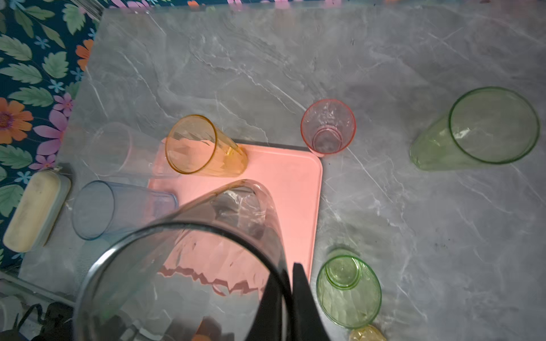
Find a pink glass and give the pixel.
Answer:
(327, 127)

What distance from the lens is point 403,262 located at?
32.4 centimetres

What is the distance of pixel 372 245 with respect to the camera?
1.107 ft

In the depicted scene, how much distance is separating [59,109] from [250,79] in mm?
587

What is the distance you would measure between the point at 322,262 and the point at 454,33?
0.48 meters

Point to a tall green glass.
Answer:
(478,129)

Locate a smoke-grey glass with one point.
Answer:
(188, 260)

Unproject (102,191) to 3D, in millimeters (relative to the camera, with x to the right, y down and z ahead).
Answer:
(-281, 38, 299)

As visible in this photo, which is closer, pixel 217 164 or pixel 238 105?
pixel 217 164

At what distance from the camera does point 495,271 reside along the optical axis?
298mm

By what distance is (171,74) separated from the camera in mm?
491

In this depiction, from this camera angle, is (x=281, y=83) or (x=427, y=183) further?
(x=281, y=83)

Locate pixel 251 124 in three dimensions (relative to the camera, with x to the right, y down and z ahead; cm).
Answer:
(-6.6, -8.7, 42.4)

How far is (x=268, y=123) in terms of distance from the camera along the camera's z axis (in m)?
0.42

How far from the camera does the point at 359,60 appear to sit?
1.307ft

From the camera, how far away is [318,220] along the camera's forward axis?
0.36 m

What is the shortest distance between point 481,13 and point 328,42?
0.941ft

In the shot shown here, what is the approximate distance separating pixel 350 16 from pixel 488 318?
1.847ft

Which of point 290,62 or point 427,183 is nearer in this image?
point 427,183

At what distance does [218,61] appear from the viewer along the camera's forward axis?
0.47 metres
